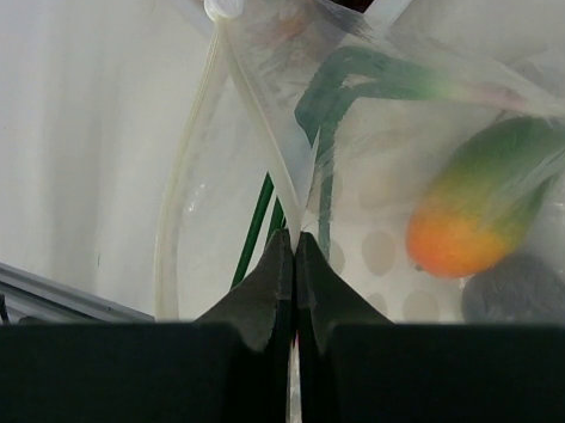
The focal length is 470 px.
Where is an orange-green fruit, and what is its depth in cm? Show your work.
Pixel: (474, 201)
Edge pixels: (438, 275), (531, 118)
Size in pixels = √((531 - 438)² + (275 - 118)²) = 182 px
Physical size ≈ 11.6 cm
Distance = focal length × physical size / size in pixels = 470 × 11.6 / 182 = 30.0 cm
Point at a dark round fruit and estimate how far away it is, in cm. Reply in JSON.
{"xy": [522, 290], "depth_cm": 30.9}
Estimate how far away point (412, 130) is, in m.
0.33
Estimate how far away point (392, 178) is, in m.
0.34
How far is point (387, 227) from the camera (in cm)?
35.0
